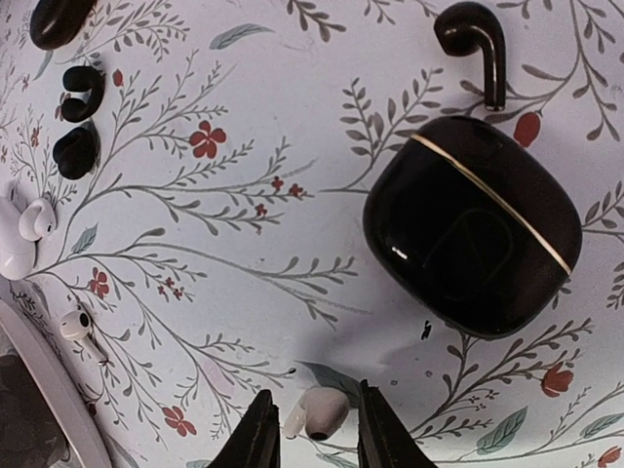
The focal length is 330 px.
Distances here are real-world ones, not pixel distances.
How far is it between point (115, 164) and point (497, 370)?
162 mm

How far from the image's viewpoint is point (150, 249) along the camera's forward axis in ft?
0.392

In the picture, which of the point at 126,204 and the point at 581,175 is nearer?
the point at 581,175

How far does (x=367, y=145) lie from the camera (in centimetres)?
9.2

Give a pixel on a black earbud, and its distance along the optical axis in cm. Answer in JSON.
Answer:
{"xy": [478, 44], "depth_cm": 7.2}

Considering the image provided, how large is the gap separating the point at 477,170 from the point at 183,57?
0.108 m

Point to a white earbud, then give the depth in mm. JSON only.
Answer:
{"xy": [317, 414], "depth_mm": 88}

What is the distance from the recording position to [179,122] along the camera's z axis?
4.34 inches

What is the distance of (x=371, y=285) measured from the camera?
96 mm

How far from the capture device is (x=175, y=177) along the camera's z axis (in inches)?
4.44

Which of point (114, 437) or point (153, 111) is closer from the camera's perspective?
point (153, 111)

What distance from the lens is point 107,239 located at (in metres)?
0.127

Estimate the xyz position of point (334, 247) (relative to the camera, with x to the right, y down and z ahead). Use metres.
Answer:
(0.006, 0.004, 0.098)

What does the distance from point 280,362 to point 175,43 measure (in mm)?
126

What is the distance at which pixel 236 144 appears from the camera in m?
0.104

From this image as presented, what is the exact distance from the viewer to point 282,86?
0.098 metres

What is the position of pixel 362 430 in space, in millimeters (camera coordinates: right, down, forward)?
(14, 55, 81)

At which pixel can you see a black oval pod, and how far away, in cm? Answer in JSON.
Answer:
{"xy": [58, 19], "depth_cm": 11.1}

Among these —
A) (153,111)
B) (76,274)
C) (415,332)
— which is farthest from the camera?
(76,274)

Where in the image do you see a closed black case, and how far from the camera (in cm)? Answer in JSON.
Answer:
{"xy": [473, 224], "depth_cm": 6.5}

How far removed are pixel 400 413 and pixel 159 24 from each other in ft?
0.572
